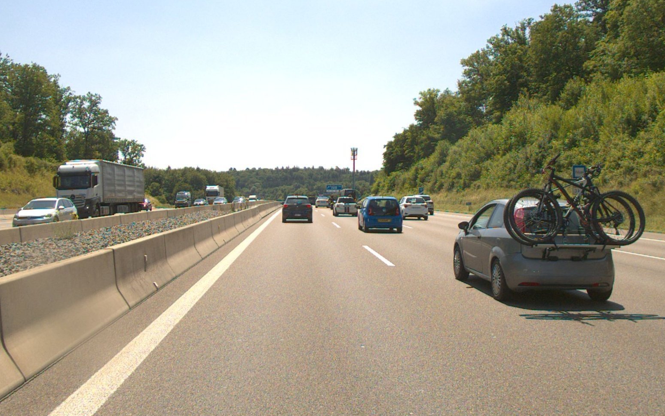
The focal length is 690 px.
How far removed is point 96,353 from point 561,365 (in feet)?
14.2

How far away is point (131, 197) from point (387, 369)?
53993 millimetres

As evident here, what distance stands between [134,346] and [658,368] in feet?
16.2

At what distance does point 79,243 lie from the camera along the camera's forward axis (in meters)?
12.4

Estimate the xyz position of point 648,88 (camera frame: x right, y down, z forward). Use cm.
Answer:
(2458, -886, 5441)

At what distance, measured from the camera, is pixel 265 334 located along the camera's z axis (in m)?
7.68

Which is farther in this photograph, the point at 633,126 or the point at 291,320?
the point at 633,126

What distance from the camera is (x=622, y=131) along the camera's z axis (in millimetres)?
52119

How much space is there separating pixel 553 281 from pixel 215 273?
675cm

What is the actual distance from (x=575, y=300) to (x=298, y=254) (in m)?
9.59

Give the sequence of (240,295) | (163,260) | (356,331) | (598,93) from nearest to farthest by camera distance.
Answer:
1. (356,331)
2. (240,295)
3. (163,260)
4. (598,93)

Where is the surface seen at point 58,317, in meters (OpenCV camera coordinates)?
(-2.65, 1.01, 6.69)

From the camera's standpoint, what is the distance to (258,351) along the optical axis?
6.76 m

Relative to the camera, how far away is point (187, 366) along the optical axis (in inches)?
242

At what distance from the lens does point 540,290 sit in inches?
349

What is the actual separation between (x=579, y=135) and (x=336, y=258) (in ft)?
161

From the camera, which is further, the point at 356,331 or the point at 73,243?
the point at 73,243

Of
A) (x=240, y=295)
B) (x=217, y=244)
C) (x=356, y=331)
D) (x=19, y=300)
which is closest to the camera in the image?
(x=19, y=300)

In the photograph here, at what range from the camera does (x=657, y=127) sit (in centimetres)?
4667

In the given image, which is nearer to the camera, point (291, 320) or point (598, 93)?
point (291, 320)

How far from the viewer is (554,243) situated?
8.43 metres

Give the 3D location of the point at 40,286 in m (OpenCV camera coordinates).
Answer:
(-2.66, 0.68, 6.28)

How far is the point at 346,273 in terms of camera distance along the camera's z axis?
13.4m
